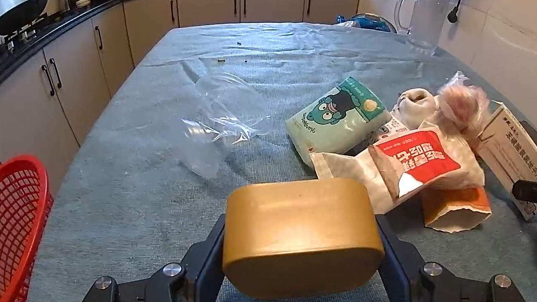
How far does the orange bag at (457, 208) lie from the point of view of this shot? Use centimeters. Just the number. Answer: 15.3
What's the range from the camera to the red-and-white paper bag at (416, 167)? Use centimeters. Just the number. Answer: 14.4
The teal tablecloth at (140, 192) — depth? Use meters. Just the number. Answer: 0.167
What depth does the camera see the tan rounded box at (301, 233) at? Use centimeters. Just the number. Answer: 8.0
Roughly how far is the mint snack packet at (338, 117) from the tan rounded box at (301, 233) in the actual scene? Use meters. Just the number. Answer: 0.130
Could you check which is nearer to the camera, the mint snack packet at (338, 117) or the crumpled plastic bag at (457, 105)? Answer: crumpled plastic bag
